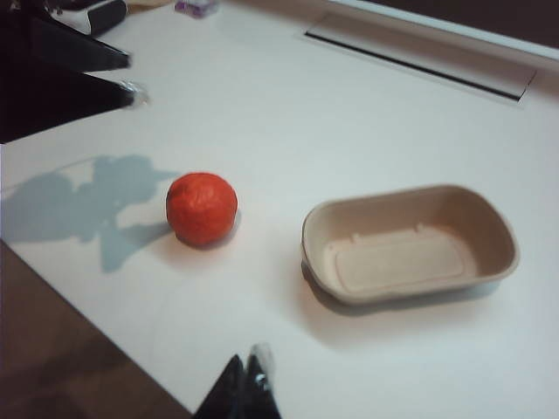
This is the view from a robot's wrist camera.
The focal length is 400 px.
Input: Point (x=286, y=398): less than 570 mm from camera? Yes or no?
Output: yes
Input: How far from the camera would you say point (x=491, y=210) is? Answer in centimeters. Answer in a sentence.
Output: The range from the camera to point (x=491, y=210) is 38.3 cm.
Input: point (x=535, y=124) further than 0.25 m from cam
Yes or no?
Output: yes
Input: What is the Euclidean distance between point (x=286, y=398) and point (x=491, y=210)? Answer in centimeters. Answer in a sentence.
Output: The estimated distance from point (x=491, y=210) to point (x=286, y=398) is 25.6 cm.
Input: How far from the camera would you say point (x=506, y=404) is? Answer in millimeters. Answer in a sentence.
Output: Relative to the camera, point (x=506, y=404) sits at a depth of 319 mm.
